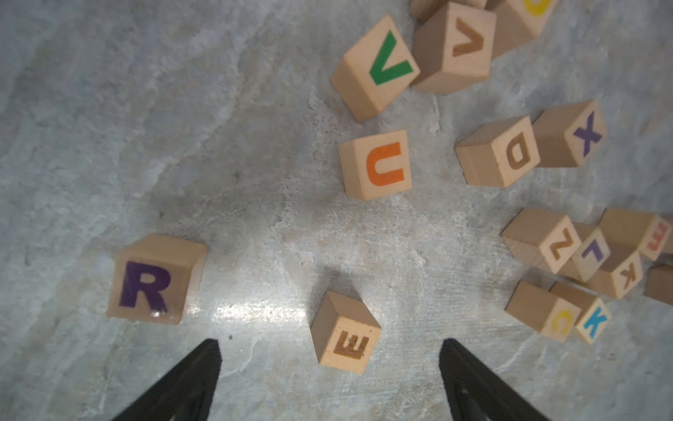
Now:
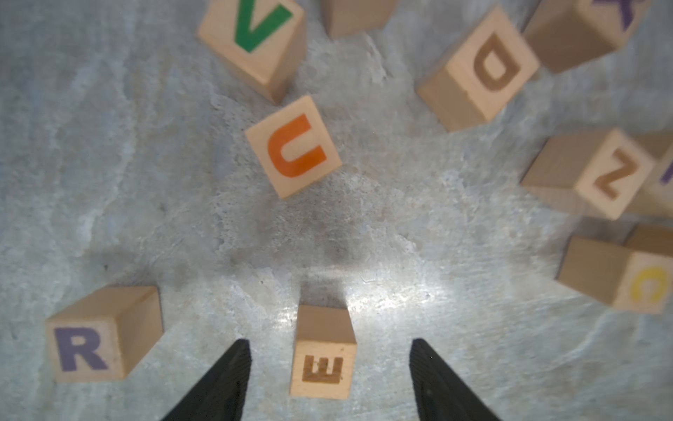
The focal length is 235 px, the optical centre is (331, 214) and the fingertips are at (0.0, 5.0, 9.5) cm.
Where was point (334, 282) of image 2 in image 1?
[359, 277]
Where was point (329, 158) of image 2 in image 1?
[405, 180]
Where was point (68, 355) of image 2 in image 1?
[130, 291]
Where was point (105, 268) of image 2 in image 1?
[160, 215]
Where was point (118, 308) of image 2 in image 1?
[189, 255]
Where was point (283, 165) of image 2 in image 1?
[373, 175]
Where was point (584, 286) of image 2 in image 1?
[523, 316]
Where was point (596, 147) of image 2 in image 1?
[555, 223]
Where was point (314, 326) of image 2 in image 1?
[347, 309]
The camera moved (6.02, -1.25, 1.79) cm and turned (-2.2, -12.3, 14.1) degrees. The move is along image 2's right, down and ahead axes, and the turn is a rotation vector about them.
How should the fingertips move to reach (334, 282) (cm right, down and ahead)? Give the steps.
Same point in image 1: (359, 277)
Lens distortion: small
Corrected for the turn = (359, 277) rotated by (2.2, 12.3, -14.1) degrees = (426, 255)
Parallax in x = 426 - 334 = 92 px
Pixels from centre = 426 - 331 = 95 px
Depth = (focal length * move right - pixels from centre * move ahead) / parallax = (235 * 6.02 - 95 * 1.79) / 92 = (1414.7 - 170.05) / 92 = 1244.65 / 92 = 13.5 cm
Right of the camera: about 0.1 cm
Down from the camera: about 3.7 cm
From the fingertips = (right, down, depth) - fingertips = (0.1, 3.7, 13.5) - (0.0, 5.0, 9.5) = (0.1, -1.3, 4.0) cm
Between the fingers? no
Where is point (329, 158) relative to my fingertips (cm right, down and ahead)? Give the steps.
Same point in image 1: (405, 180)
Lens distortion: small
Corrected for the turn = (405, 180) rotated by (2.2, 12.3, -14.1) degrees = (452, 142)
Parallax in x = 452 - 329 = 123 px
Pixels from centre = 452 - 331 = 121 px
Depth = (focal length * move right - pixels from centre * move ahead) / parallax = (235 * 6.02 - 121 * 1.79) / 123 = (1414.7 - 216.59) / 123 = 1198.11 / 123 = 9.7 cm
Right of the camera: about -0.1 cm
Down from the camera: about -2.1 cm
From the fingertips = (right, down, depth) - fingertips = (-0.1, -2.1, 9.7) - (0.0, 5.0, 9.5) = (-0.1, -7.1, 0.2) cm
Between the fingers? no
